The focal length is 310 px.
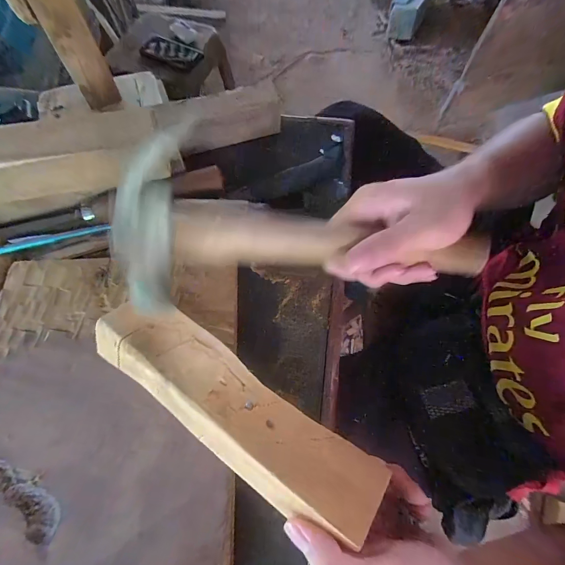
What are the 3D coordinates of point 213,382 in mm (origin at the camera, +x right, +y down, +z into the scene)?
(-47, 67, 206)

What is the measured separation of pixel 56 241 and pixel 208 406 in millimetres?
264

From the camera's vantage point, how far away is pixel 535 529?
0.885 ft

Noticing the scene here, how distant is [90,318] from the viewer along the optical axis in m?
0.274

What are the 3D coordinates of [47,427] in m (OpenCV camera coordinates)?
(-0.189, 0.116, 0.244)

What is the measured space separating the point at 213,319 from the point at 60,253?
0.192 m

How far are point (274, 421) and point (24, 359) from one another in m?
0.228

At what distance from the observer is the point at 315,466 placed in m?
0.188

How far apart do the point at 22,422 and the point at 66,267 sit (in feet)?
0.444

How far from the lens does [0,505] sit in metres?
0.224

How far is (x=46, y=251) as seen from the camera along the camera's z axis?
31.9 cm

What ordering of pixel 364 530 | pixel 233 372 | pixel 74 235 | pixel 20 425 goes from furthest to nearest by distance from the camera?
pixel 74 235
pixel 20 425
pixel 233 372
pixel 364 530

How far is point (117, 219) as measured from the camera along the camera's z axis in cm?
16.7

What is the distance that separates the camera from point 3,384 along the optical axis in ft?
0.837

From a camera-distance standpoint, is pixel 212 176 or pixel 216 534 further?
pixel 212 176

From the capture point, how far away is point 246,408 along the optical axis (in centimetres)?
20.0

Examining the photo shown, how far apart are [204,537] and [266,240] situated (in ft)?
0.715

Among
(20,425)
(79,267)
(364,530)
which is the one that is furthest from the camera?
(79,267)

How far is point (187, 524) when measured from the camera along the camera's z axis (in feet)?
0.742

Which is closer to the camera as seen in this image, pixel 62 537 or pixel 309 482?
pixel 309 482

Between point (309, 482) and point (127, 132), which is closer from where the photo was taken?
point (309, 482)

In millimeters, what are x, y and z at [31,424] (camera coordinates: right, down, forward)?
(-203, 114, 244)

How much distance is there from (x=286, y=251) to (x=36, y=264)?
253 mm
